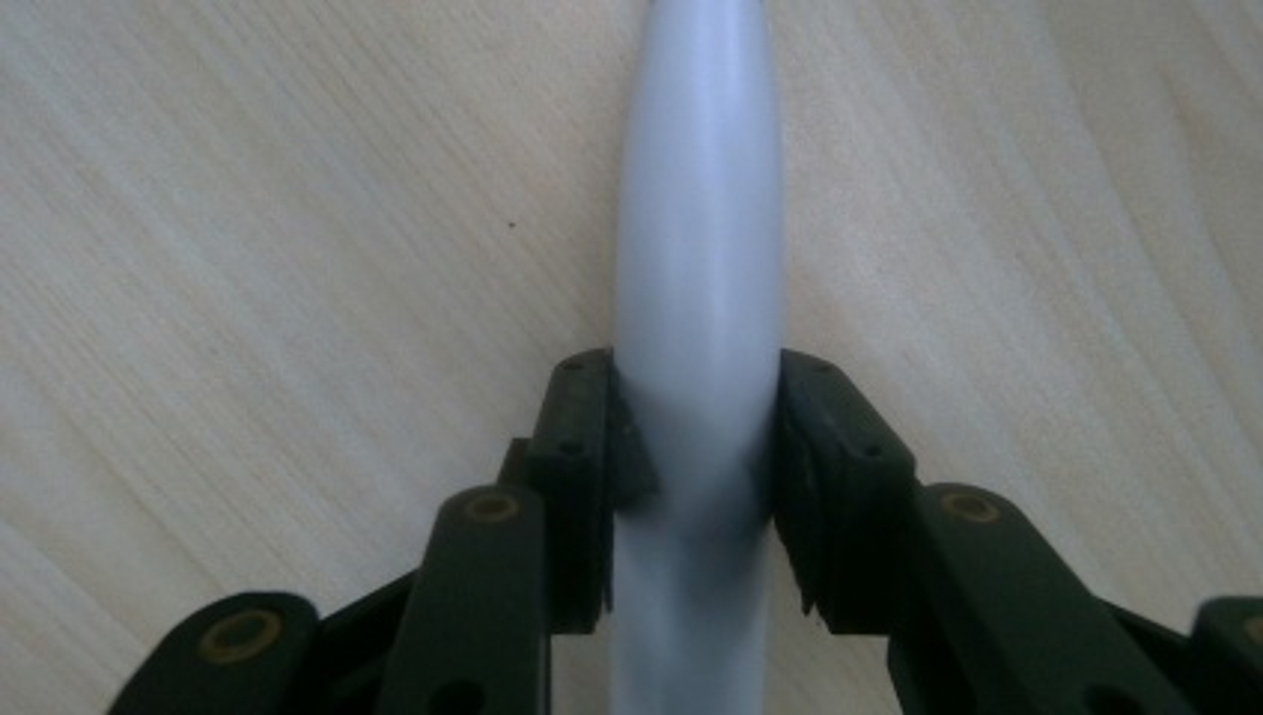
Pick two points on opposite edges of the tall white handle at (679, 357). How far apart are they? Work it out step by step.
Actual size ≈ 2.3 cm
Edge pixels: (614, 356), (778, 359)
Size in pixels = sqrt((778 - 614)^2 + (359 - 356)^2) = 164 px
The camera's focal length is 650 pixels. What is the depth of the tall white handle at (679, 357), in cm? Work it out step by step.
Depth = focal length * actual size / size in pixels = 650 * 2.3 / 164 = 9.1 cm
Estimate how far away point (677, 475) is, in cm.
8.8
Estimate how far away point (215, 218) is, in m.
0.111
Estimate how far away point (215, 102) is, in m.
0.108
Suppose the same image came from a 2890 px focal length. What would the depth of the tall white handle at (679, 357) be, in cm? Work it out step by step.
Depth = focal length * actual size / size in pixels = 2890 * 2.3 / 164 = 40.5 cm
